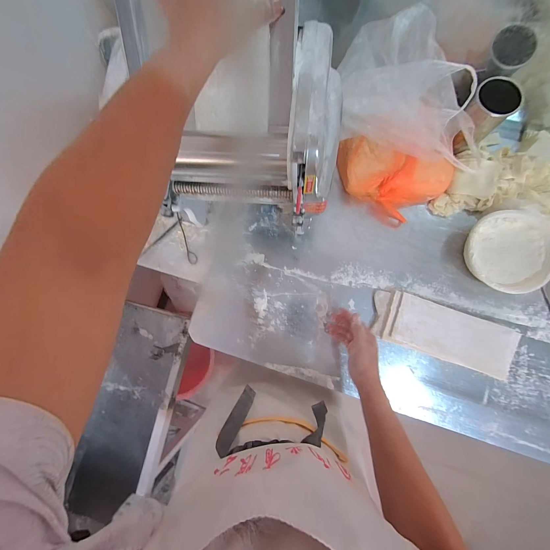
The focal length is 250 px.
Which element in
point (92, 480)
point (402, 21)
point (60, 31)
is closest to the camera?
point (402, 21)

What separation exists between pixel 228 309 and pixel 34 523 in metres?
0.556

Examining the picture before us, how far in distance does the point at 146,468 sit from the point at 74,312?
3.227 ft

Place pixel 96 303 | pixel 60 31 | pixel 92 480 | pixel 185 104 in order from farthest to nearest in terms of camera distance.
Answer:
pixel 92 480
pixel 60 31
pixel 185 104
pixel 96 303

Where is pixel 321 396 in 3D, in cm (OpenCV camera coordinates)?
(12.5, 32.2, 67.5)

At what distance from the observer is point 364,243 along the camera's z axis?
69.2 cm

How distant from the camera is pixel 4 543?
11.7 cm

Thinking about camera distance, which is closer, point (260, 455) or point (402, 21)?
point (260, 455)

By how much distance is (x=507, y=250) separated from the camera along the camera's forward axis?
2.037 feet

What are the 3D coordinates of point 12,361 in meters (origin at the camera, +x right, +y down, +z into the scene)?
(-0.144, 0.048, 0.139)

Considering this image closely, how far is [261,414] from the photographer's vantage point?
52.9 cm

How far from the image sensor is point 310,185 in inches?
15.28

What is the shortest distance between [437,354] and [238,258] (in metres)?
0.543

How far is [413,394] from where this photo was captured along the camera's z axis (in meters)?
0.638

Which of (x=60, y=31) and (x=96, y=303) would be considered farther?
(x=60, y=31)

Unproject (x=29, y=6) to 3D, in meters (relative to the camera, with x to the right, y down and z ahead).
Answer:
(-0.453, -0.495, 0.467)

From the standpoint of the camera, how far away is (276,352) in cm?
66.3

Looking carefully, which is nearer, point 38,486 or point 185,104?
point 38,486

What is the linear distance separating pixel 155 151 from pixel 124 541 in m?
0.331

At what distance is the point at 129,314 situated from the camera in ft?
3.260

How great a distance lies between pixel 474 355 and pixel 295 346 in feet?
1.376

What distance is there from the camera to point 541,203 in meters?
0.628

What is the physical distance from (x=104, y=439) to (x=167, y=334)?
1.439 feet
